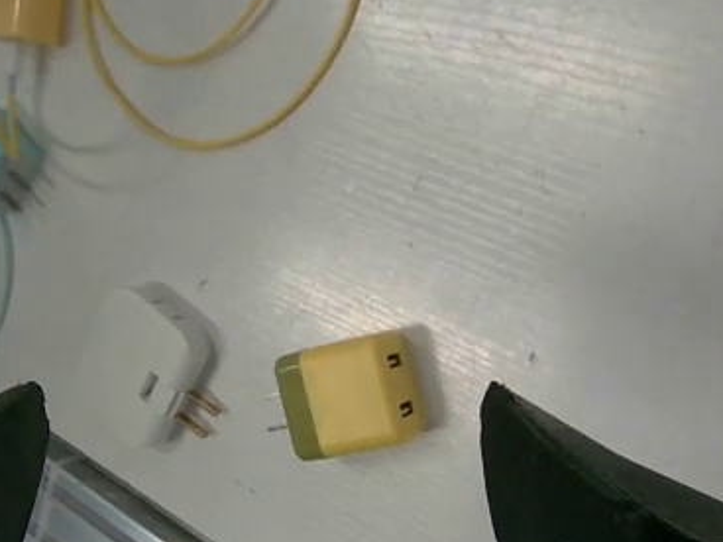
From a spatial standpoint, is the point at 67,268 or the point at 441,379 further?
the point at 67,268

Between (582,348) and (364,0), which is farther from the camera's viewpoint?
(364,0)

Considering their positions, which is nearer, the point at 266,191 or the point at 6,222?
the point at 266,191

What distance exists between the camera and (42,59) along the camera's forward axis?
38.0 cm

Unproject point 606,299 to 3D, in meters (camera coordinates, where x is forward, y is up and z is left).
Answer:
(0.260, -0.010, -0.079)

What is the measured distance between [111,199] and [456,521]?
0.702 ft

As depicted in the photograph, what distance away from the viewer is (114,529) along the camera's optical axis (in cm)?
36.7

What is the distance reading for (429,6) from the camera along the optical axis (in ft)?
0.94

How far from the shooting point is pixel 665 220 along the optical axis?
251 mm

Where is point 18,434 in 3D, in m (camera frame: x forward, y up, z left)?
(0.128, -0.028, 0.059)

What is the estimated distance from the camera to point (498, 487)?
0.14m

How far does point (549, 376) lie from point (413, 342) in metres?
0.05

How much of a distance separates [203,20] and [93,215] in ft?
0.35

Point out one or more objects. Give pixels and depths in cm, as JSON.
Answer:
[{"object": "white plug", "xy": [150, 358], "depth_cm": 33.3}, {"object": "yellow plug", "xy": [358, 397], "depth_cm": 27.4}]

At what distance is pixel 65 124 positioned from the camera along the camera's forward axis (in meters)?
0.38

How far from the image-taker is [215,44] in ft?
1.07

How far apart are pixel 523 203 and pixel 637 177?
1.44 inches

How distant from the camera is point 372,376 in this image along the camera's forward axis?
0.27m
